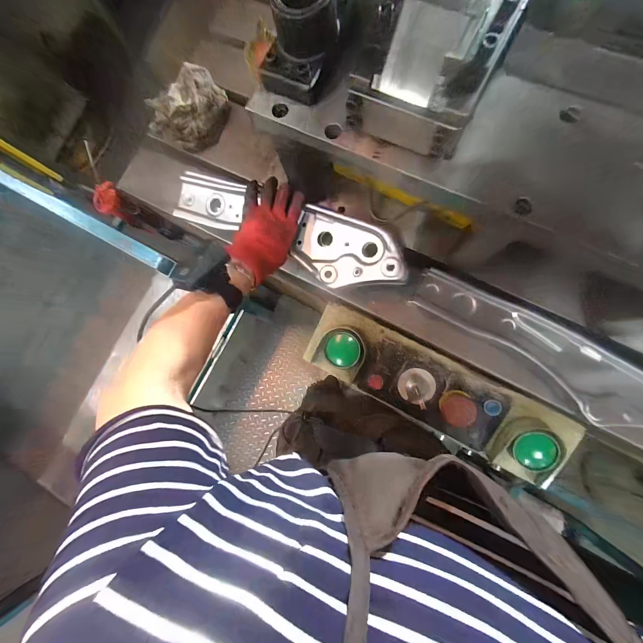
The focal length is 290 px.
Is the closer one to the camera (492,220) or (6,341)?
(492,220)

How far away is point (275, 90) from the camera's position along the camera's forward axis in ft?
1.243

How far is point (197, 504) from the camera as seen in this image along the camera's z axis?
18.0cm

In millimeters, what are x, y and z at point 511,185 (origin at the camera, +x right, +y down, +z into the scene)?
(275, -197, 426)

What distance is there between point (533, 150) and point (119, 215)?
0.813 metres

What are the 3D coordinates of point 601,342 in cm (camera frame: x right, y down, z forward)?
(45.7, 3.5, 47.9)

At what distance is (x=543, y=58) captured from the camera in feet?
1.128

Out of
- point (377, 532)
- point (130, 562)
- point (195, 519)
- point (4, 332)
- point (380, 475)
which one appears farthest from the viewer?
point (4, 332)

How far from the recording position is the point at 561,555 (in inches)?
8.24

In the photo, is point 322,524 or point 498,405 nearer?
point 322,524

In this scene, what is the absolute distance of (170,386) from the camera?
1.030 feet

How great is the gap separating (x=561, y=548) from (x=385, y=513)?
13.4 cm

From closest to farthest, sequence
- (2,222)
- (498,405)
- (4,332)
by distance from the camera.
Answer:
(498,405) < (2,222) < (4,332)

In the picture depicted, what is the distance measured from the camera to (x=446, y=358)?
0.552 meters

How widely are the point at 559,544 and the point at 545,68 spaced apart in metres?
0.489

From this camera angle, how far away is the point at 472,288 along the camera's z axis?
518 mm

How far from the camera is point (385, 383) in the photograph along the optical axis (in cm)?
57.2

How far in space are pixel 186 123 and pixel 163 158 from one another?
147 millimetres

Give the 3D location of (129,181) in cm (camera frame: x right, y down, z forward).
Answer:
(-44.7, -32.5, 68.1)

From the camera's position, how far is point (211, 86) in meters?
0.628

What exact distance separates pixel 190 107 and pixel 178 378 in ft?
1.945

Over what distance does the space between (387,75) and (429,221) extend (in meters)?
0.258

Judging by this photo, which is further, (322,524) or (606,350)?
(606,350)
